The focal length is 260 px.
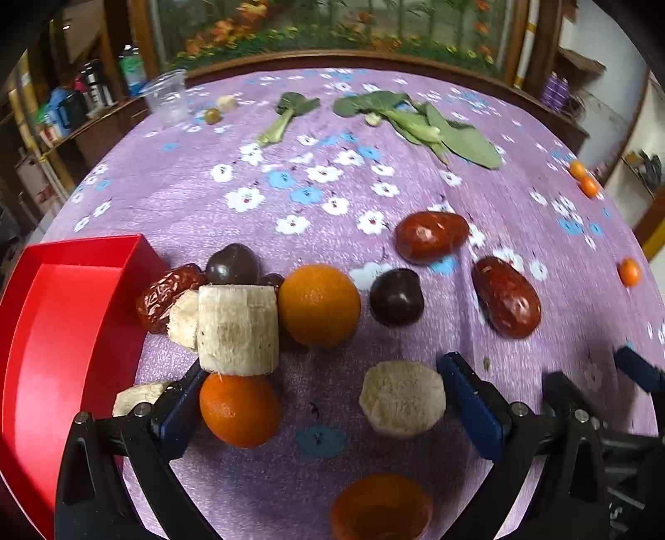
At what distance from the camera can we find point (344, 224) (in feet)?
0.52

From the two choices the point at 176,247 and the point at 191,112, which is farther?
the point at 191,112

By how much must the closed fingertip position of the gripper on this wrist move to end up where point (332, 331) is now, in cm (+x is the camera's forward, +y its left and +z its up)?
(-3.3, -0.1, 1.5)

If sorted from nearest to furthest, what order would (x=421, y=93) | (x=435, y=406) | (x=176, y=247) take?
(x=435, y=406)
(x=176, y=247)
(x=421, y=93)

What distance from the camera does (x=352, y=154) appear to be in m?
0.20

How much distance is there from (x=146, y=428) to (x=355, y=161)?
0.22 m

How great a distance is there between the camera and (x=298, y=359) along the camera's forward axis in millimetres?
113

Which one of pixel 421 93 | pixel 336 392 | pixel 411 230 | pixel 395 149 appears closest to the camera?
pixel 336 392

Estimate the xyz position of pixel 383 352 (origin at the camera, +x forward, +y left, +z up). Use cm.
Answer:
(11.5, -2.4, -3.4)

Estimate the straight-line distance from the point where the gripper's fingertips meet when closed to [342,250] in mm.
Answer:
55

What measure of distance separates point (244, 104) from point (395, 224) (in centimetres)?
31.8

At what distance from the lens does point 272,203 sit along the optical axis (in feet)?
0.56

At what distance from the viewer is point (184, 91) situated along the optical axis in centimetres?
26.1

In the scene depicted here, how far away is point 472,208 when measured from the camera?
0.558 feet

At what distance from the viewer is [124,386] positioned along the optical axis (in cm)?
9.3

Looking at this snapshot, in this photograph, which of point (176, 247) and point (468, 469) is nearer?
point (468, 469)

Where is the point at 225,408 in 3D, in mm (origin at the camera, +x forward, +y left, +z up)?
(71, 35, -43)

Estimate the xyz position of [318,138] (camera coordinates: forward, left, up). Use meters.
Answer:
(0.220, 0.013, 0.136)

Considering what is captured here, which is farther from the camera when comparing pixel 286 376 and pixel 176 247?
pixel 176 247

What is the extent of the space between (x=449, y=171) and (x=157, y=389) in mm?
260

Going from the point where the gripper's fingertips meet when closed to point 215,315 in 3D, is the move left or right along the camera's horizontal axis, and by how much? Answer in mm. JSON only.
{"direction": "left", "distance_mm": 38}

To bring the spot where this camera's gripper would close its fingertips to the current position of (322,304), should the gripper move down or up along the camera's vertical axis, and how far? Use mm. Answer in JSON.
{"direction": "up", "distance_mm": 25}

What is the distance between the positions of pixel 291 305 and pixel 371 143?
7.54 inches

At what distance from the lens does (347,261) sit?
143 millimetres

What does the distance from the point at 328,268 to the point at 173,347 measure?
0.09 metres

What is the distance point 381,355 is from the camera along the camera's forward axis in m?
0.11

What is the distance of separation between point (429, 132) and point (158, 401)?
28.1cm
